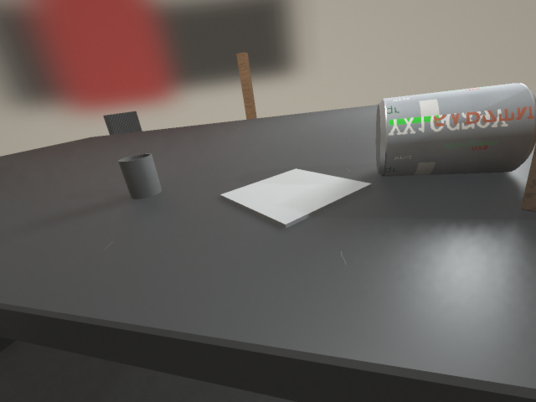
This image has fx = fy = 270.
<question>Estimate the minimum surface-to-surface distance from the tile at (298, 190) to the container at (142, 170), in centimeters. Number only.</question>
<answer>9.2</answer>
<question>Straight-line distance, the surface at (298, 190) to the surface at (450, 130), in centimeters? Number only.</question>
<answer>13.3</answer>
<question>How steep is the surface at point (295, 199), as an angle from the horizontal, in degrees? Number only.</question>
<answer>0</answer>
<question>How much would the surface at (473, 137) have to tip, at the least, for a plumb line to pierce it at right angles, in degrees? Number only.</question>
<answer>86</answer>
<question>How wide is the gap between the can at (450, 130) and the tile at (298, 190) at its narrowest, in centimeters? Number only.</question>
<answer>1.7</answer>
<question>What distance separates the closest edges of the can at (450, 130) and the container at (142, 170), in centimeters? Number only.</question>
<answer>24.4</answer>
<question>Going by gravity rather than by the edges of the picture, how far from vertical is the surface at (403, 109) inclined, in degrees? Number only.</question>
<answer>51</answer>
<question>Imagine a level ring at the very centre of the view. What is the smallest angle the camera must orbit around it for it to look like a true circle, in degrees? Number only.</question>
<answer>68</answer>
